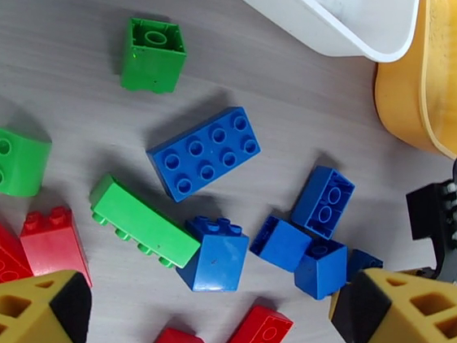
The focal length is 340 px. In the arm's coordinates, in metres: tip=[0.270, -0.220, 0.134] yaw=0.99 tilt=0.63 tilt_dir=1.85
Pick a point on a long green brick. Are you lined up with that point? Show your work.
Long green brick: at (143, 219)
Where the gripper would land if lowered straight down: (134, 222)
Offset right in the picture ≈ 0.005 m
Offset up in the picture ≈ 0.001 m
Picture right, in the arm's axes = (cos(yaw), sin(yaw)) = (cos(0.99), sin(0.99)) = (0.549, 0.836)
Picture up, in the arm's axes = (-sin(yaw), cos(yaw)) = (-0.836, 0.549)
Move = offset right × picture right + offset up × picture up = 0.005 × (0.549, 0.836) + 0.001 × (-0.836, 0.549) = (0.002, 0.005) m
Target = tip + move = (0.270, -0.220) + (0.002, 0.005) = (0.272, -0.215) m
Distance to move = √(0.002² + 0.005²) = 0.005 m
Lined up (within 0.02 m)? 0.005 < 0.02, so yes
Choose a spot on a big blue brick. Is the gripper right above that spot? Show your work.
Big blue brick: at (203, 153)
Where the gripper would land if lowered straight down: (134, 222)
Offset right in the picture ≈ 0.045 m
Offset up in the picture ≈ 0.035 m
Picture right, in the arm's axes = (cos(yaw), sin(yaw)) = (cos(0.99), sin(0.99)) = (0.549, 0.836)
Picture up, in the arm's axes = (-sin(yaw), cos(yaw)) = (-0.836, 0.549)
Move = offset right × picture right + offset up × picture up = 0.045 × (0.549, 0.836) + 0.035 × (-0.836, 0.549) = (-0.005, 0.057) m
Target = tip + move = (0.270, -0.220) + (-0.005, 0.057) = (0.265, -0.163) m
Distance to move = √((-0.005)² + 0.057²) = 0.057 m
Lined up (within 0.02 m)? 0.057 ≥ 0.02, so no
